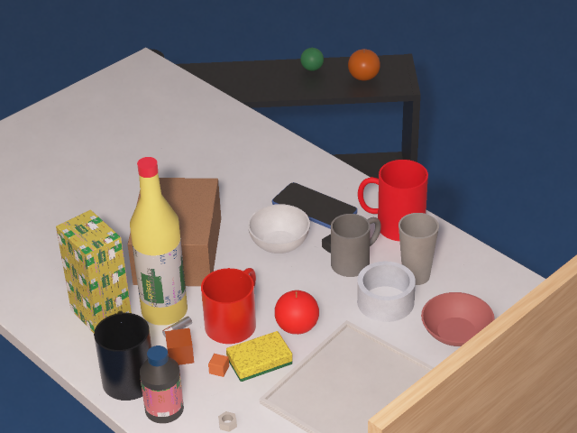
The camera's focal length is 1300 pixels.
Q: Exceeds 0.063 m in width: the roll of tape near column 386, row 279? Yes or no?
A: yes
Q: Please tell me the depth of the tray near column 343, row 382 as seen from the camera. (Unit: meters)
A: From the viewpoint of this photo, the tray near column 343, row 382 is 1.99 m away.
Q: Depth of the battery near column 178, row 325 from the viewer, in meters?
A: Measured from the camera, the battery near column 178, row 325 is 2.08 m away.
